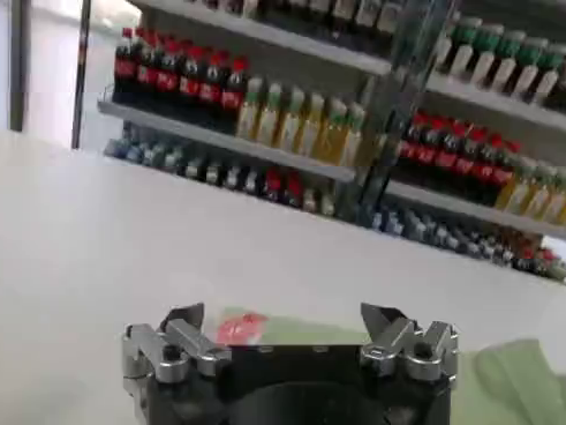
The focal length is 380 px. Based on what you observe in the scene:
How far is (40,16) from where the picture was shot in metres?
1.680

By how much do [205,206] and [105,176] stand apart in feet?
0.482

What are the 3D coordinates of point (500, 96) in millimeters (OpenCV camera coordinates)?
(705, -376, 1272)

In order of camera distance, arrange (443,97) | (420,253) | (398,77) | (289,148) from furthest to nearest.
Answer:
(443,97) > (289,148) > (398,77) > (420,253)

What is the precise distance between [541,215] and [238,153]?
114.1 centimetres

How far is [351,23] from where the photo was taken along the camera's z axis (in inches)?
48.23

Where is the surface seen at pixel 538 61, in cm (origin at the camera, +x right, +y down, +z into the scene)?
(82.5, -48.6, 127.4)

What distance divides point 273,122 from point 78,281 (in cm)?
103.8

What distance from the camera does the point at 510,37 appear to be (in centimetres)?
126.0

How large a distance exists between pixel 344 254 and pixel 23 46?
1.928 meters

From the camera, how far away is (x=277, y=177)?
1.418 metres

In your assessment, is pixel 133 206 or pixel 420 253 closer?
pixel 133 206

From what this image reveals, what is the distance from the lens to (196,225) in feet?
1.534

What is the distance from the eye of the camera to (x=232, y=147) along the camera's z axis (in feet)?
4.197

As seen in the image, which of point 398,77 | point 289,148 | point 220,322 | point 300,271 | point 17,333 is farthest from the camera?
point 289,148

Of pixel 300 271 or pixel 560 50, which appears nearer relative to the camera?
pixel 300 271

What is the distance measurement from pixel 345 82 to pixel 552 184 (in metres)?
0.825

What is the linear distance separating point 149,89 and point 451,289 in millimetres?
1097

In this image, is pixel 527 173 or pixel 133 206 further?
pixel 527 173

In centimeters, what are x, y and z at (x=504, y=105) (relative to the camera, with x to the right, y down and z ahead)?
(72.5, -35.0, 128.8)

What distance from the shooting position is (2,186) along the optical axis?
414 millimetres

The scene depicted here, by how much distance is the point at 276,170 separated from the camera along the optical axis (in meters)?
1.480

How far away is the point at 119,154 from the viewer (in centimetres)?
130.4
